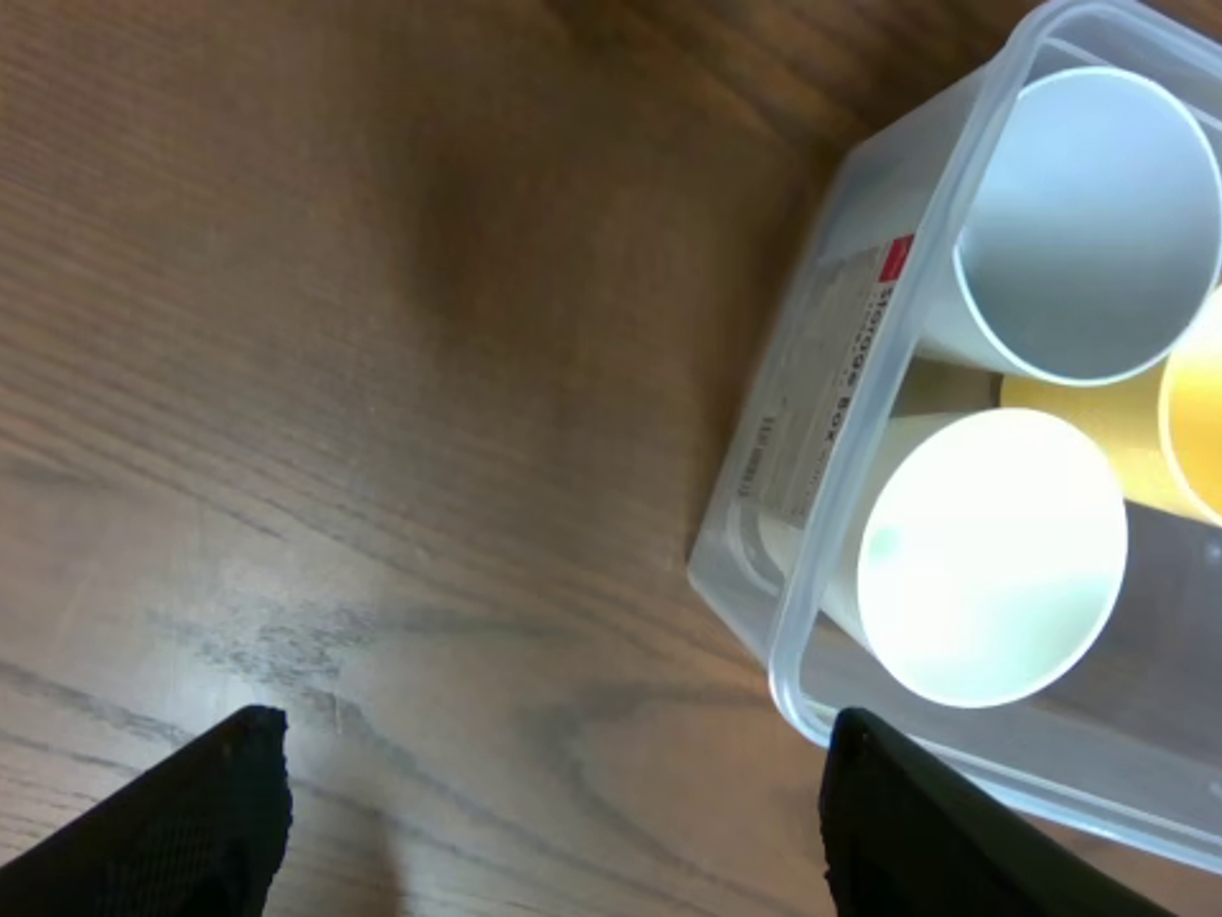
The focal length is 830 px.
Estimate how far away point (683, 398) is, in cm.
28.1
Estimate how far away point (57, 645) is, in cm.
25.5
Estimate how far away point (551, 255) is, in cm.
26.8
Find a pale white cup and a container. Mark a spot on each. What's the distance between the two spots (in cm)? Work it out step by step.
Pale white cup: at (981, 564), depth: about 21.3 cm
Container: at (1179, 747), depth: about 33.2 cm
Difference across the image: about 17.0 cm
Depth difference = 33.2 - 21.3 = 11.9 cm
Distance = sqrt(difference across the image^2 + depth difference^2) = sqrt(17.0^2 + 11.9^2) = 20.8 cm
